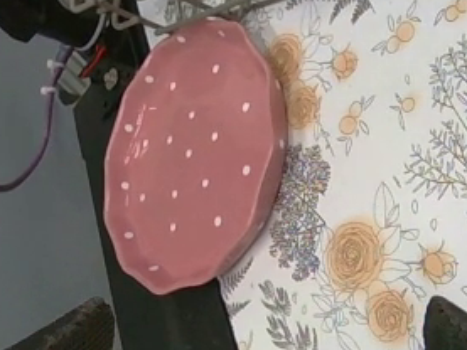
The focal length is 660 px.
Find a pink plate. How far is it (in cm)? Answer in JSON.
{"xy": [198, 140], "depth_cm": 47.5}
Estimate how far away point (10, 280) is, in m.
0.705
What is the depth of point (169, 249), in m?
0.480
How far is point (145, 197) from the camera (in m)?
0.512
